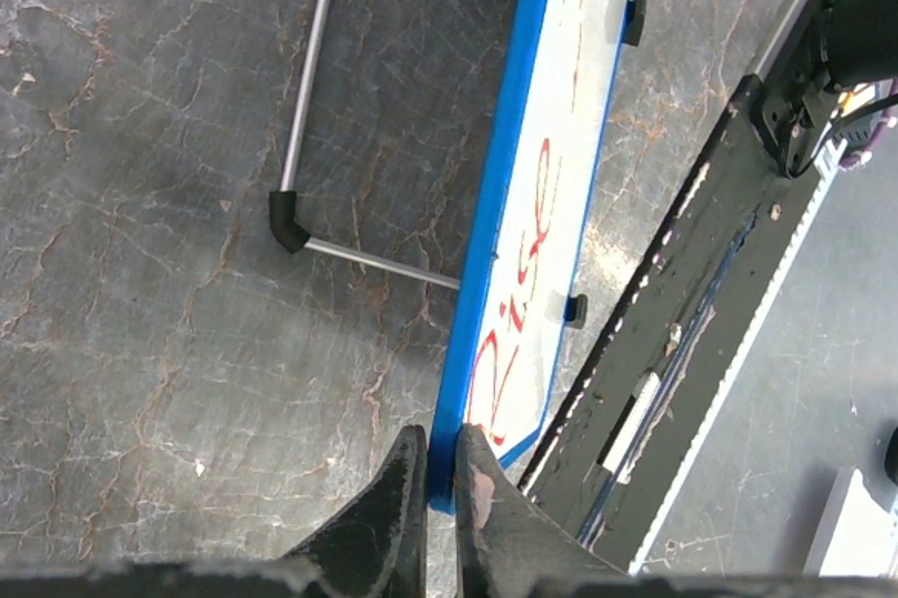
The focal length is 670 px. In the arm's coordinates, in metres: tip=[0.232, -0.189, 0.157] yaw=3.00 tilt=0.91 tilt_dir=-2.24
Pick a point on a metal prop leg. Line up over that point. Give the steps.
Metal prop leg: at (292, 235)
Going straight down, the gripper lands at: (248, 363)
Gap right in the image ~ 0.021 m
Gap up in the image ~ 0.051 m
Image right, in the arm's axes = (cos(yaw), sin(yaw)) = (cos(3.00), sin(3.00)) = (-0.990, 0.141)
Image up, in the arm's axes = (-sin(yaw), cos(yaw)) = (-0.141, -0.990)
Move = gap right * image right + gap up * image up = 0.021 * (-0.990, 0.141) + 0.051 * (-0.141, -0.990) = (-0.028, -0.048) m
New position = tip + move = (0.232, -0.189) + (-0.028, -0.048) = (0.204, -0.237) m
Length of the move = sqrt((-0.028)**2 + (-0.048)**2) = 0.056 m
Lined up before the move (within 0.02 m)? 0.056 >= 0.02, so no
